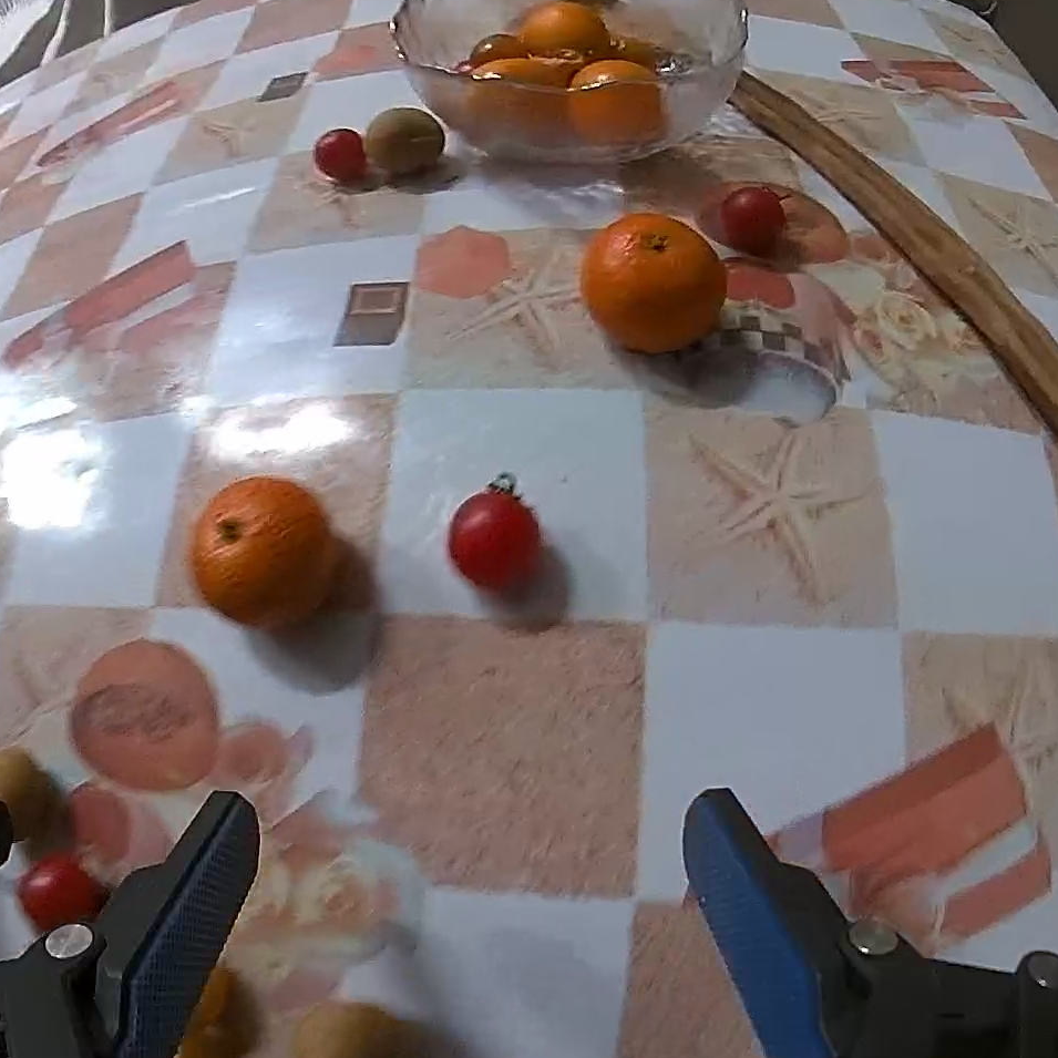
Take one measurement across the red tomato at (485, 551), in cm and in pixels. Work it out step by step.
Real span ~ 2.2 cm
Edge pixels: (456, 572), (538, 516)
Apparent span = sqrt((538 - 456)**2 + (572 - 516)**2) = 99 px
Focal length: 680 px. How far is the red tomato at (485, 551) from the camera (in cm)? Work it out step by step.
Distance from the camera = focal length * real span / apparent span = 680 * 2.2 / 99 = 15.1 cm
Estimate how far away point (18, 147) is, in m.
0.28
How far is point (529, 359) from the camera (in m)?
0.18
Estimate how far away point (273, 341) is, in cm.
19.3
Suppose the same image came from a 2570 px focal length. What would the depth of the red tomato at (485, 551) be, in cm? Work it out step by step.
Distance from the camera = focal length * real span / apparent span = 2570 * 2.2 / 99 = 57.1 cm
